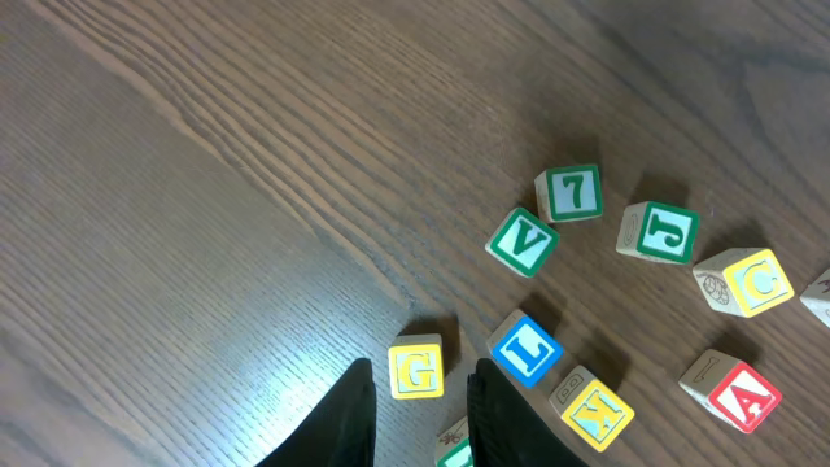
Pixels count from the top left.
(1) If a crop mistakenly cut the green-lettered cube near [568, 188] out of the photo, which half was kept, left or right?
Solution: left
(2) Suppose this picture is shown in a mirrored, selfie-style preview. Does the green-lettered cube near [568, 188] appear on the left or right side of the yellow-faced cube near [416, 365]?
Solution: left
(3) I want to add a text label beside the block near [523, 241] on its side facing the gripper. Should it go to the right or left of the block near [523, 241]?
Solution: left
